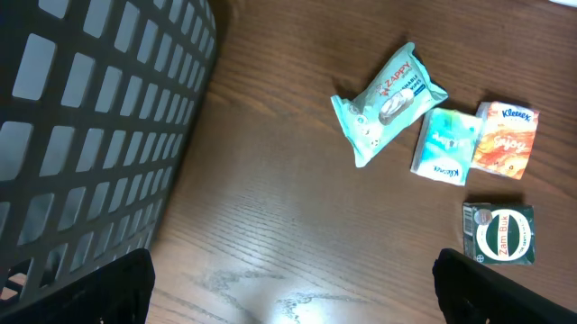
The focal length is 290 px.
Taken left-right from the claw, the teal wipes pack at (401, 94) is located 0.113 meters right.
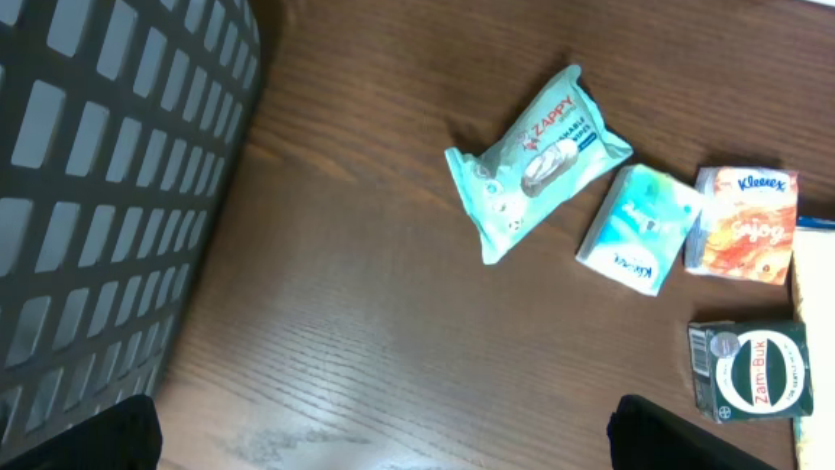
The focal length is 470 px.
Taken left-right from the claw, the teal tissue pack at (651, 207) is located 0.175 meters right.
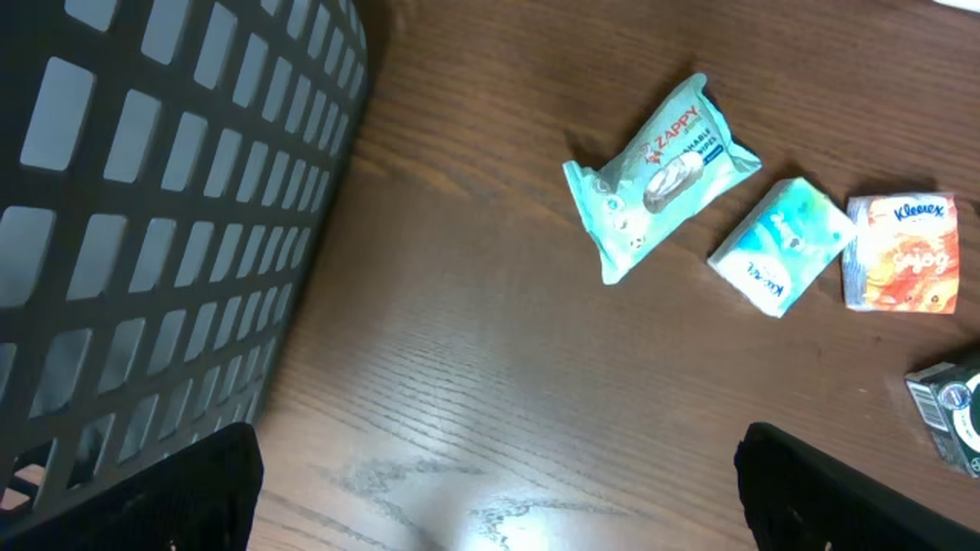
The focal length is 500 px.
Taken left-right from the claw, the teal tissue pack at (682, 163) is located 0.113 meters right.
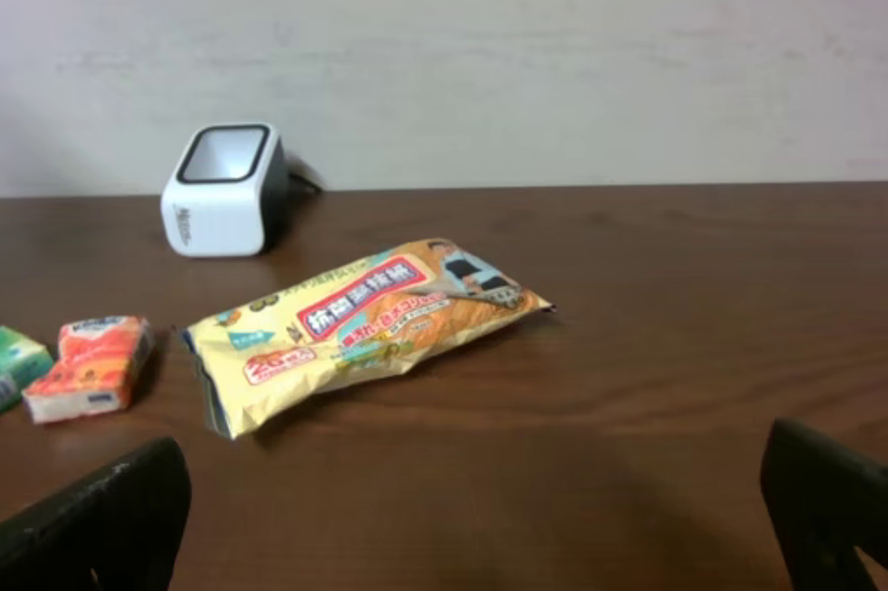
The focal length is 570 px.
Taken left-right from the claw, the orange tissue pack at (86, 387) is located 0.220 meters left.
